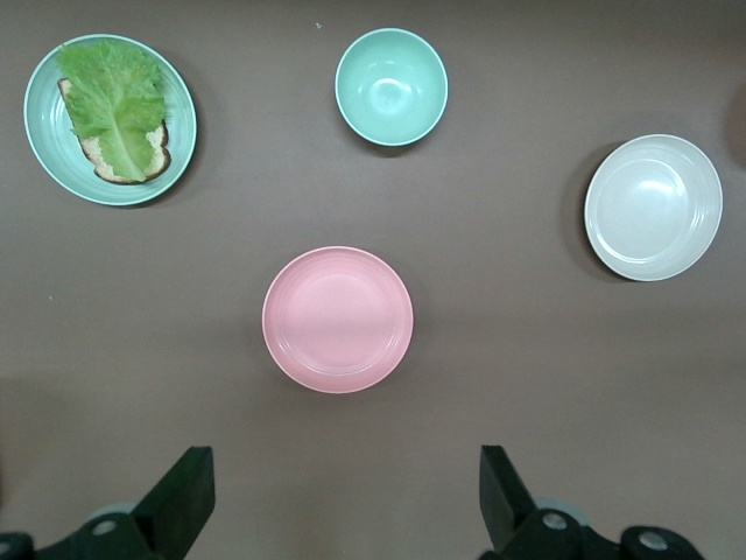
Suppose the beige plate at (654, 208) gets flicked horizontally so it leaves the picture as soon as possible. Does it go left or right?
right
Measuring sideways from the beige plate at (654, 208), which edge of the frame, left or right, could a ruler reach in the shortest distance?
right
